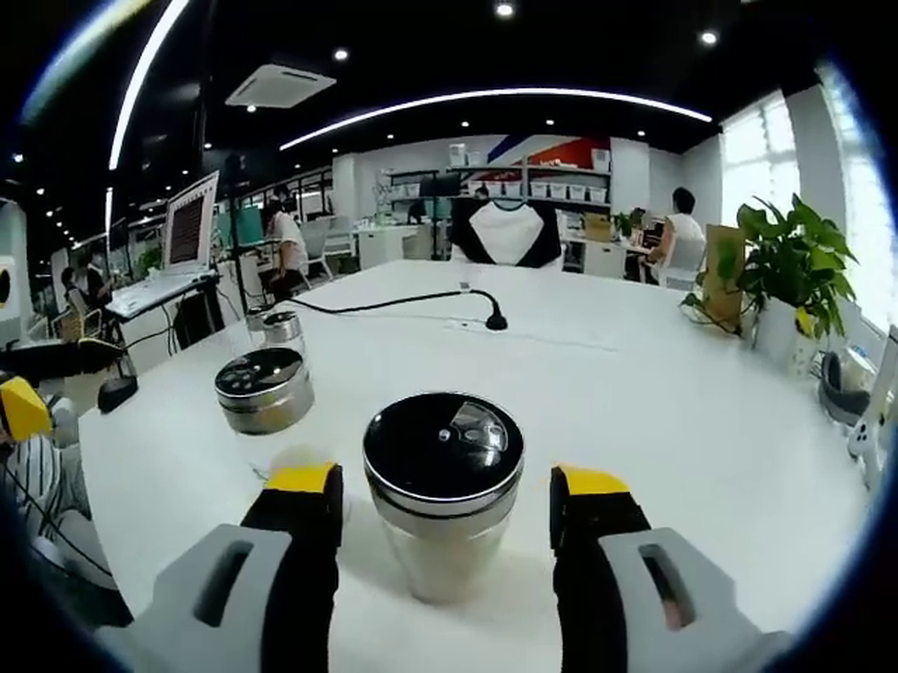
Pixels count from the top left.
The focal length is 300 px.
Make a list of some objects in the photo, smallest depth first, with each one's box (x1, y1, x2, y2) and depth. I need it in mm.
1. black power cable: [289, 289, 508, 331], 476 mm
2. brown cardboard box: [585, 213, 612, 243], 2413 mm
3. white storage bin: [591, 149, 610, 172], 3646 mm
4. white storage bin: [589, 188, 608, 203], 3878 mm
5. white storage bin: [550, 182, 568, 200], 4105 mm
6. white storage bin: [530, 182, 550, 198], 4218 mm
7. white storage bin: [449, 143, 467, 167], 4509 mm

